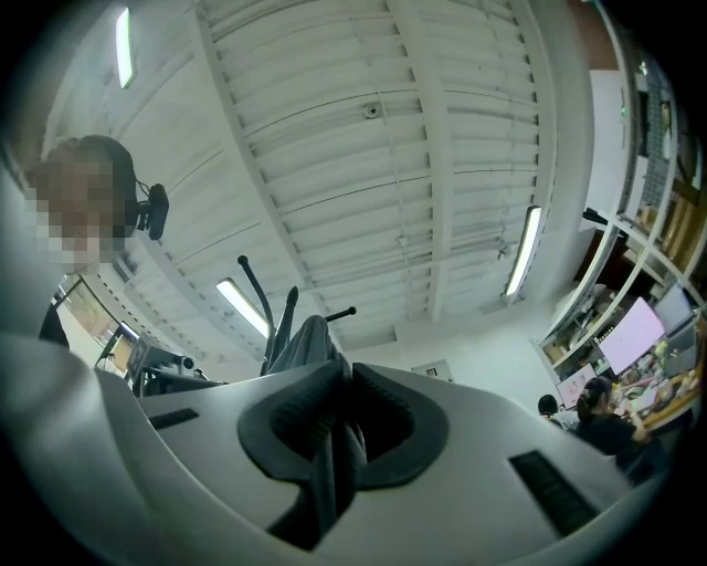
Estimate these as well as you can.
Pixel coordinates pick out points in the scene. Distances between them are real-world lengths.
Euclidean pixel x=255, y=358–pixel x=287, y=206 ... 2.8 m
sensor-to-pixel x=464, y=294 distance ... 2.2 m
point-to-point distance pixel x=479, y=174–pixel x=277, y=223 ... 1.9 m
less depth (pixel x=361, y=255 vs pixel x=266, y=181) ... pixel x=266, y=181
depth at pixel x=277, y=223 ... 1.3 m
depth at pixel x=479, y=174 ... 1.2 m
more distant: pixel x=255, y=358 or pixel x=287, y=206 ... pixel x=255, y=358
